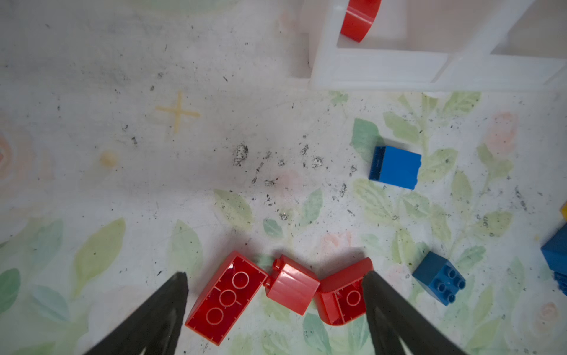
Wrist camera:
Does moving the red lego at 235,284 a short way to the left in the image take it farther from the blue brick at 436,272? yes
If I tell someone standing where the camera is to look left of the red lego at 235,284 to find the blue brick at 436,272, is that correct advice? no
